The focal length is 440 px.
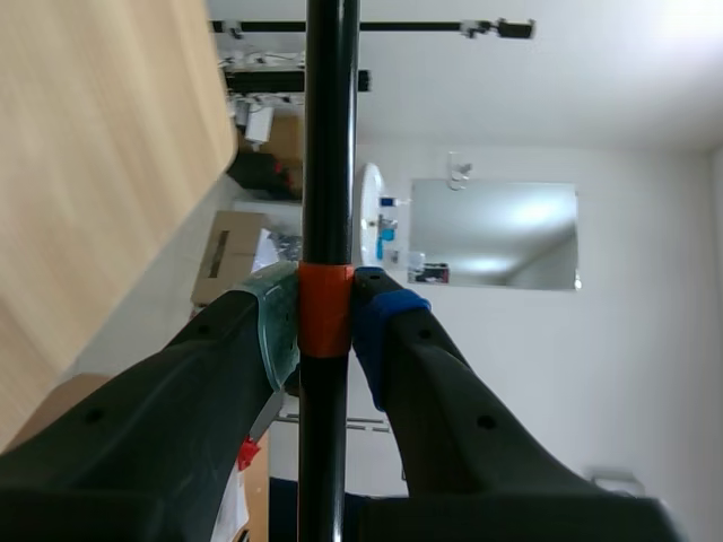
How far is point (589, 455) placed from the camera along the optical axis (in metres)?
2.266

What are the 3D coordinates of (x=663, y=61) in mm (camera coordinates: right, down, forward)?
(1149, -806, 1695)

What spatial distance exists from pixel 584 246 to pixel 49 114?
2.488 meters

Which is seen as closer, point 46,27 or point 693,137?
point 46,27

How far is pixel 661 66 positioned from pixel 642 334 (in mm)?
1308

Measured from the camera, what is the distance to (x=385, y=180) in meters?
2.579

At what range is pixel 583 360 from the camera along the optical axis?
2316mm

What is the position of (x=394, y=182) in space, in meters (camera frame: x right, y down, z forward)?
(0.154, -0.501, 2.573)

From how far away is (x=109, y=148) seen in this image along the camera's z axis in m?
0.382

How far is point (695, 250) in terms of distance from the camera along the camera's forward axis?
7.508 feet

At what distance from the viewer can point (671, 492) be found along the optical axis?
2.203 metres

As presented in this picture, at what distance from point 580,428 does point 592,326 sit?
53.4 centimetres

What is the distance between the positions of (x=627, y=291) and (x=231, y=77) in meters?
2.194

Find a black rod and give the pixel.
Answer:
[330,136]

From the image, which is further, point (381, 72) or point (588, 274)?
point (588, 274)

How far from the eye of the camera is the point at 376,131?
2.480m

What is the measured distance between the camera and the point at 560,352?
2339 millimetres

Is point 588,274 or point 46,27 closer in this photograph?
point 46,27
